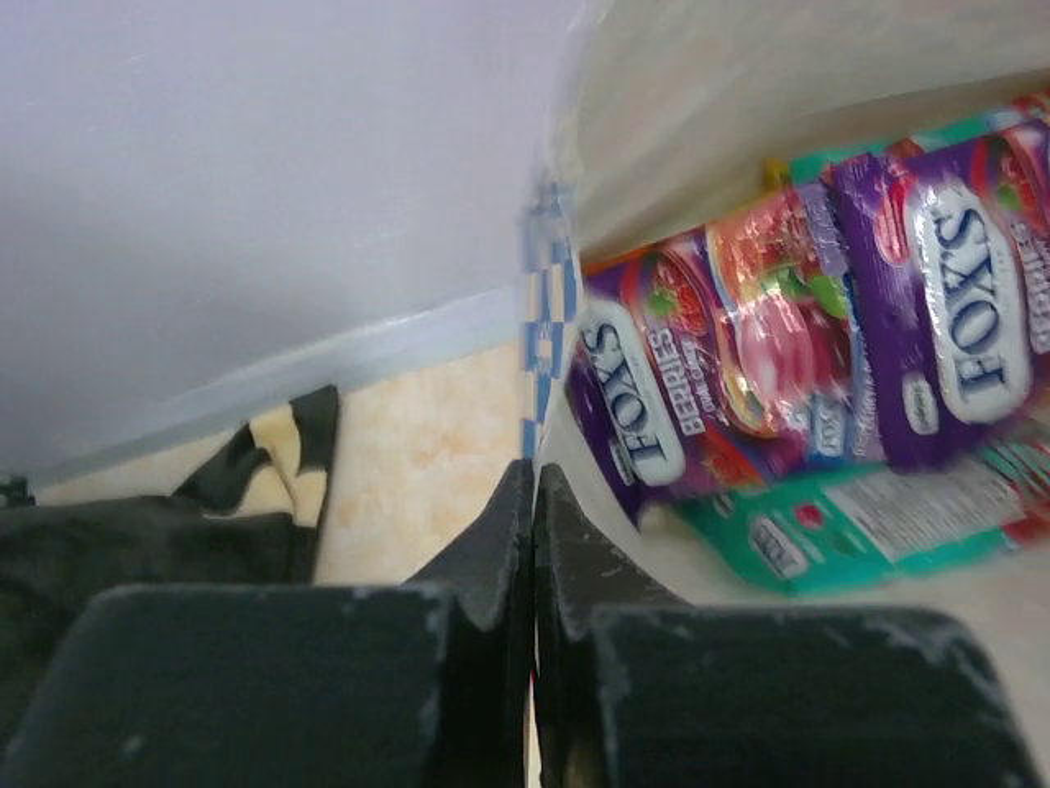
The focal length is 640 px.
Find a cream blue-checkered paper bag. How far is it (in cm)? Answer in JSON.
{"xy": [683, 91], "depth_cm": 25.9}
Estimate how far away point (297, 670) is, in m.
0.03
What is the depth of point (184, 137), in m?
0.31
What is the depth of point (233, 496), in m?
0.42
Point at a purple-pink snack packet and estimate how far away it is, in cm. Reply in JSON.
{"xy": [945, 229], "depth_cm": 24.5}
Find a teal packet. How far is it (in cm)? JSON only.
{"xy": [858, 526], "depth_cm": 29.6}
